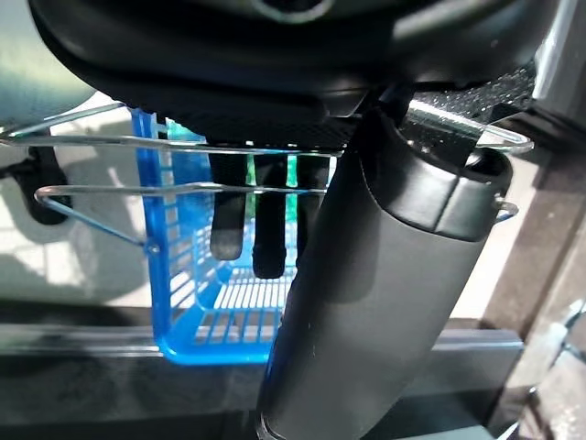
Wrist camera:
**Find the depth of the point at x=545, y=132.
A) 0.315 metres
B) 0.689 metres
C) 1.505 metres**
B

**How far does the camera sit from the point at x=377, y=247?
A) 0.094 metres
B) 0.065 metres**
B

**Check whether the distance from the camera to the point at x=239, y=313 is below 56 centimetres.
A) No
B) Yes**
B

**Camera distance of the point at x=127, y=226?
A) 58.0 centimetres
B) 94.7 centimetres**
A

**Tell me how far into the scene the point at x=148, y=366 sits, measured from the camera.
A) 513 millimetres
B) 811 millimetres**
A

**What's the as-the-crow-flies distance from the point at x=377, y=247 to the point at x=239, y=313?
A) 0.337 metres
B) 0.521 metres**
A

